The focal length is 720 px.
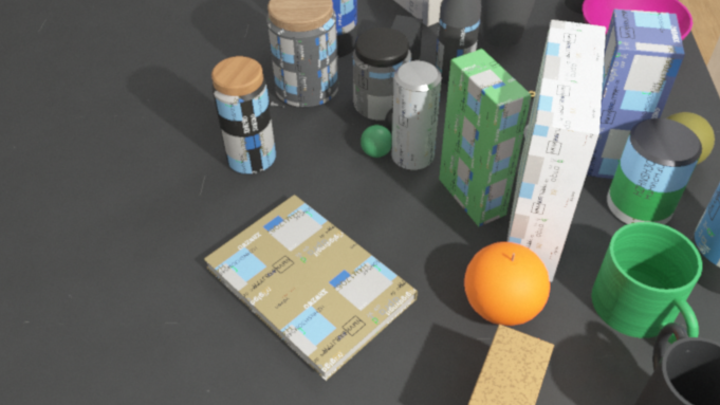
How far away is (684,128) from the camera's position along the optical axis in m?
0.778

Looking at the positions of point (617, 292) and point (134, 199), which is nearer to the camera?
point (617, 292)

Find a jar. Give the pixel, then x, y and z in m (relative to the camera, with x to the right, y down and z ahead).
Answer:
[303, 45], at (-0.070, -0.195, 0.891)

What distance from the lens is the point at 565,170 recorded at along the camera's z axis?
65.7 cm

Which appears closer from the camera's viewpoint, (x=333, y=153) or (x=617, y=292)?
(x=617, y=292)

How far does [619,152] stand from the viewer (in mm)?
847

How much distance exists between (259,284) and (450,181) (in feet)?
0.848

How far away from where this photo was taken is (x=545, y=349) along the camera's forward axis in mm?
642

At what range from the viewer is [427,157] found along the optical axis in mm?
879

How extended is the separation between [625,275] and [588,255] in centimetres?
11.8

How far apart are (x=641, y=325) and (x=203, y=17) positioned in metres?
0.776

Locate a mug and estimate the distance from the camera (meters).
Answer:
[651,267], 0.770 meters

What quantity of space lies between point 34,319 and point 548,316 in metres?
0.537

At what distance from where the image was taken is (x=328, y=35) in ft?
2.952

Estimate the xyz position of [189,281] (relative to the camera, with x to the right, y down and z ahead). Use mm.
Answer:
(-186, 86, 786)

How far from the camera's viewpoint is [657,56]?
2.432 ft

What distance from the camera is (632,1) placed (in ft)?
3.557

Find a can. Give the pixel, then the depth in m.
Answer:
(653,171), 0.759 m

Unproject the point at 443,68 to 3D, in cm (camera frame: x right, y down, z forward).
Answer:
(11.5, -18.5, 98.6)
